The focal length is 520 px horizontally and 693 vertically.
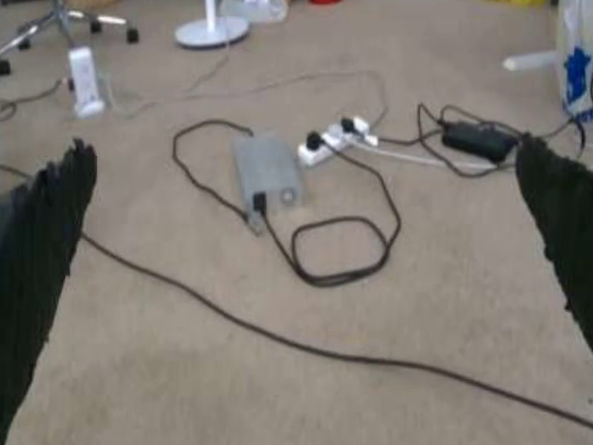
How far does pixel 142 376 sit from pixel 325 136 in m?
0.704

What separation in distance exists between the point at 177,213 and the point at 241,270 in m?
0.246

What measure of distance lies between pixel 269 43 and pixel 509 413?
5.278 ft

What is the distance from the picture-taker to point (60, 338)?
894mm

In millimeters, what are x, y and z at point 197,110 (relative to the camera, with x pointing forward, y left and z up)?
(1629, 315, 270)

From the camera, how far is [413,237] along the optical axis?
1.060 m

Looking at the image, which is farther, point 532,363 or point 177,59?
point 177,59

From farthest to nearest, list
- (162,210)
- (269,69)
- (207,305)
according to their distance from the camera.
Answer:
(269,69) → (162,210) → (207,305)

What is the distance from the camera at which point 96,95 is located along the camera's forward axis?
165.8 cm

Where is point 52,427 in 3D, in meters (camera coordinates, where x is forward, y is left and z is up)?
(0.757, 0.356, -0.223)

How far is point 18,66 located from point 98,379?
1681 mm

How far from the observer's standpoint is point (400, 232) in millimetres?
1074

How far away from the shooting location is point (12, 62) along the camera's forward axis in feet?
7.076

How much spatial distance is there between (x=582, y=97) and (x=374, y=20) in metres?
1.057

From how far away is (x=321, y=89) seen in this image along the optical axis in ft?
5.530

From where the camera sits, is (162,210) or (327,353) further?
(162,210)

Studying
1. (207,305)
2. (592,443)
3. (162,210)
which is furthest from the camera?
(162,210)

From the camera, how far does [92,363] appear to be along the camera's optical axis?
0.845 m

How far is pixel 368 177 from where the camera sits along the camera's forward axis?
4.062 ft

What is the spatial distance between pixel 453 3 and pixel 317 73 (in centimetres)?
96.2

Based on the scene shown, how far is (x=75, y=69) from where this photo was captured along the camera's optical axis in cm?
160.7

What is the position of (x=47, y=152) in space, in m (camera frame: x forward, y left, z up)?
(1.463, 0.724, 0.154)

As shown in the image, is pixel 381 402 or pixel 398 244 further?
pixel 398 244
